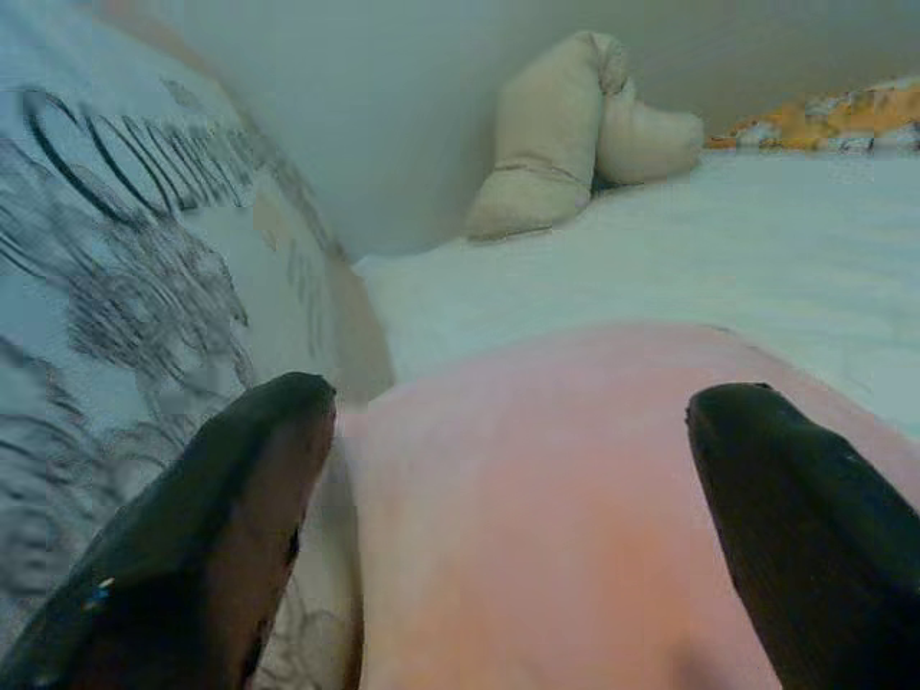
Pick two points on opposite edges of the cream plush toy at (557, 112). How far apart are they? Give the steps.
Physical size ≈ 25.0 cm
Edges: (535, 60), (590, 190)
Apparent size = √((590 − 535)² + (190 − 60)²) = 141 px
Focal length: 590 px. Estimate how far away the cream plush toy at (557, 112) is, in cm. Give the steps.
Depth = focal length × physical size ÷ apparent size = 590 × 25.0 ÷ 141 = 104.6 cm
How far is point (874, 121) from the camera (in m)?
1.01
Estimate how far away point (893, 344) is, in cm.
44.9
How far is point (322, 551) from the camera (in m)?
0.24
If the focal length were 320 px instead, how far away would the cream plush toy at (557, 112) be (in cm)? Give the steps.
Depth = focal length × physical size ÷ apparent size = 320 × 25.0 ÷ 141 = 56.7 cm
